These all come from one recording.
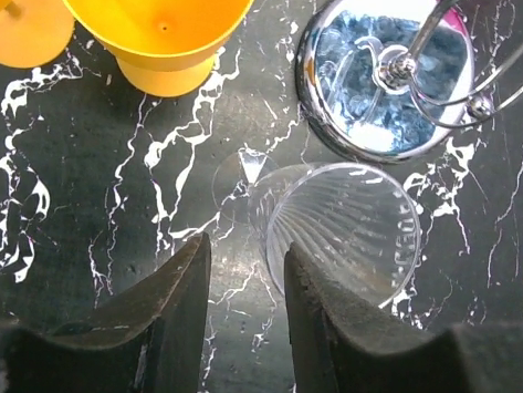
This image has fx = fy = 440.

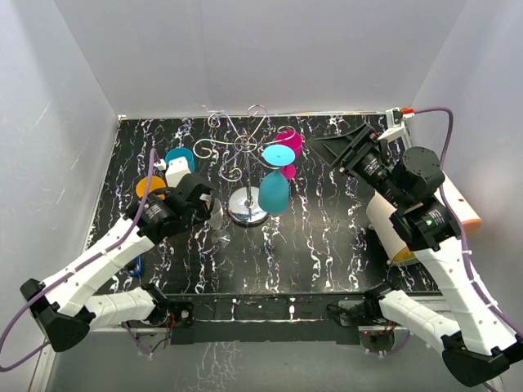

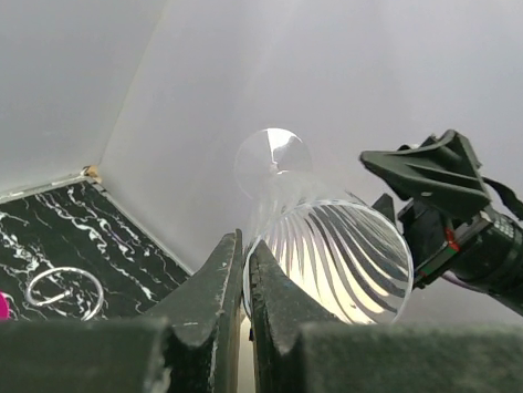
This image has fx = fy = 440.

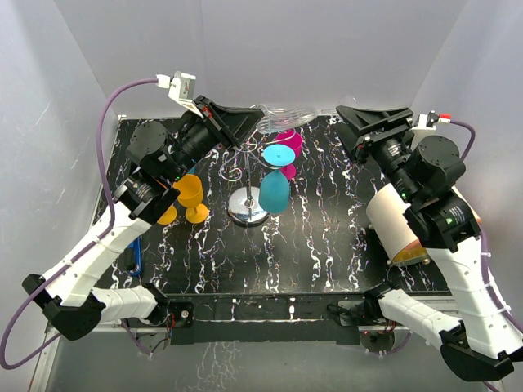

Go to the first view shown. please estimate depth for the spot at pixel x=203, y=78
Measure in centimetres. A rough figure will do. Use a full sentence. The z-distance from the camera to the spot at pixel x=203, y=78 is 33 cm.
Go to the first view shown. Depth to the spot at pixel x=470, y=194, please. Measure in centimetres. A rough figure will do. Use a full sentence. The range from the camera to the spot at pixel x=470, y=194 is 38 cm.
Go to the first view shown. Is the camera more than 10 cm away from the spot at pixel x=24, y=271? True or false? True.
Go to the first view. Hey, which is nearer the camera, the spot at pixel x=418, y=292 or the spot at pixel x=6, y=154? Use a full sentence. The nearer to the camera, of the spot at pixel x=418, y=292 and the spot at pixel x=6, y=154, is the spot at pixel x=6, y=154.
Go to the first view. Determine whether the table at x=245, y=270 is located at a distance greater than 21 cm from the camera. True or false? True.
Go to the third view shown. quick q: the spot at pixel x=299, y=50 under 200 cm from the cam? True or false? True.
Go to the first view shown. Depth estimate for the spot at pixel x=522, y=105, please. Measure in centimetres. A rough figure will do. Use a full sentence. Judging by eye, the spot at pixel x=522, y=105 is 38 cm from the camera.
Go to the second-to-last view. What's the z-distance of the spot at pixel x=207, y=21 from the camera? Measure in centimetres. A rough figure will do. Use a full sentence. The scene depth at the spot at pixel x=207, y=21 is 78 cm.
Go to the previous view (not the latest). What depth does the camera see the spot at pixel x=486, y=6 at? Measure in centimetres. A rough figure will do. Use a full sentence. Looking through the camera, the spot at pixel x=486, y=6 is about 57 cm away.
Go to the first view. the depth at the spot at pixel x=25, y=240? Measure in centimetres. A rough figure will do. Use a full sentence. The camera is separated from the spot at pixel x=25, y=240 by 32 cm.
